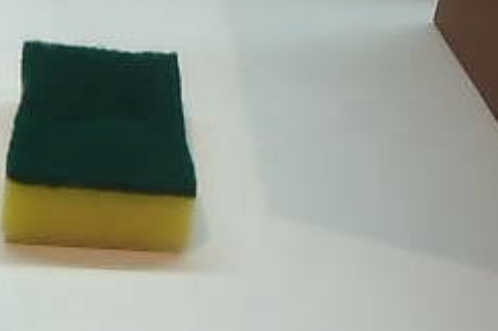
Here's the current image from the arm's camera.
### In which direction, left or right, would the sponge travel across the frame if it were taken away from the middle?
left

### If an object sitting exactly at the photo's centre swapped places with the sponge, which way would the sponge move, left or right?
right

